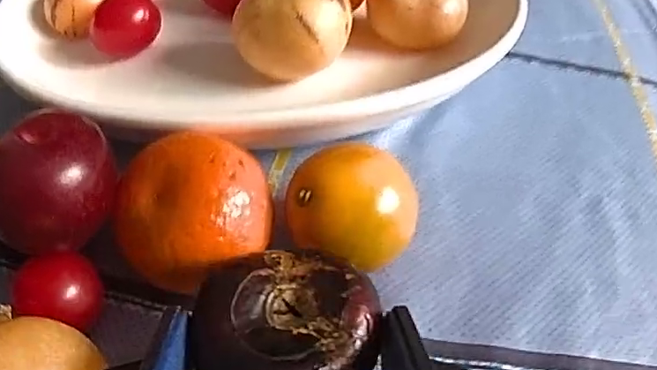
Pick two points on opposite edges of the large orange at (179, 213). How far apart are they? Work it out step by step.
Real size ≈ 4.5 cm
Edges: (120, 249), (259, 165)
Size in pixels = √((259 - 120)² + (249 - 165)²) = 162 px
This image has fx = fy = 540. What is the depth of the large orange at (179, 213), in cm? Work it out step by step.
Depth = focal length · real size / size in pixels = 540 · 4.5 / 162 = 15.0 cm
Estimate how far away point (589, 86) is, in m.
0.228
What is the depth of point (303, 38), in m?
0.192
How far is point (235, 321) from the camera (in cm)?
11.4
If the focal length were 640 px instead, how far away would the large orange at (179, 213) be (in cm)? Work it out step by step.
Depth = focal length · real size / size in pixels = 640 · 4.5 / 162 = 17.8 cm
